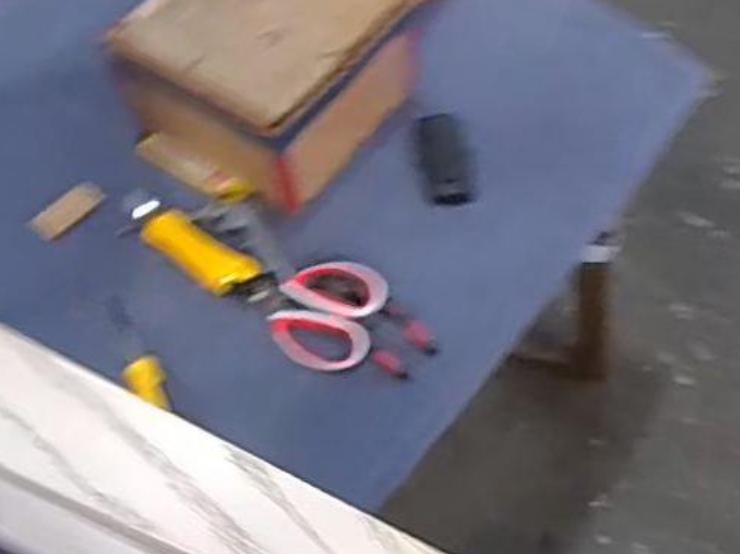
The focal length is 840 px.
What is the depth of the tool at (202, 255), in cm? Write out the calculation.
Edge pixels: (132, 207), (267, 293)
Real span across the view ≈ 15.5 cm
Apparent span = sqrt((267 - 132)^2 + (293 - 207)^2) = 160 px
Depth = focal length * real span / apparent span = 840 * 15.5 / 160 = 81.4 cm
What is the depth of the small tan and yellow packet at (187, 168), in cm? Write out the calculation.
Edge pixels: (140, 139), (246, 200)
Real span across the view ≈ 12.6 cm
Apparent span = sqrt((246 - 140)^2 + (200 - 139)^2) = 122 px
Depth = focal length * real span / apparent span = 840 * 12.6 / 122 = 86.8 cm
